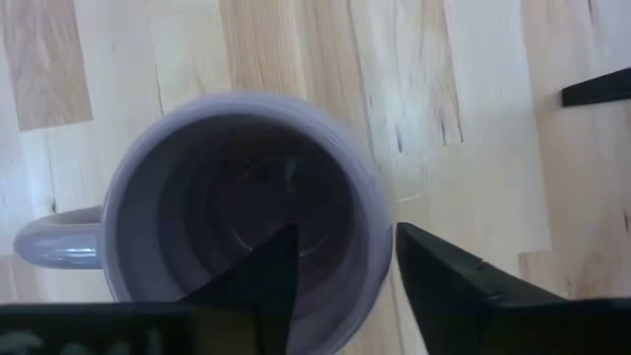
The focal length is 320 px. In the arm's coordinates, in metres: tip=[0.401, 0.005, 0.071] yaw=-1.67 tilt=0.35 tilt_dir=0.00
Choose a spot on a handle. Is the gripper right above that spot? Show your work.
Handle: at (55, 241)
Going straight down, the gripper lands at: (348, 234)
Error right in the image ~ -0.089 m
Error up in the image ~ 0.000 m
Image right, in the arm's axes = (cos(yaw), sin(yaw)) = (cos(-1.67), sin(-1.67)) = (-0.099, -0.995)
Image up, in the arm's axes = (-sin(yaw), cos(yaw)) = (0.995, -0.099)
Move = error right * image right + error up * image up = -0.089 * (-0.099, -0.995) + 0.000 * (0.995, -0.099) = (0.009, 0.089) m
New position = tip + move = (0.401, 0.005) + (0.009, 0.089) = (0.410, 0.094) m
Length of the move = sqrt(0.009**2 + 0.089**2) = 0.089 m
Lined up (within 0.02 m)? 0.089 >= 0.02, so no
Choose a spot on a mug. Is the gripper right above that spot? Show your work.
Mug: at (246, 166)
Going straight down, the gripper lands at: (348, 234)
Error right in the image ~ -0.047 m
Error up in the image ~ 0.024 m
Image right, in the arm's axes = (cos(yaw), sin(yaw)) = (cos(-1.67), sin(-1.67)) = (-0.099, -0.995)
Image up, in the arm's axes = (-sin(yaw), cos(yaw)) = (0.995, -0.099)
Move = error right * image right + error up * image up = -0.047 * (-0.099, -0.995) + 0.024 * (0.995, -0.099) = (0.029, 0.044) m
New position = tip + move = (0.401, 0.005) + (0.029, 0.044) = (0.430, 0.049) m
Length of the move = sqrt(0.029**2 + 0.044**2) = 0.053 m
Lined up (within 0.02 m)? 0.053 >= 0.02, so no
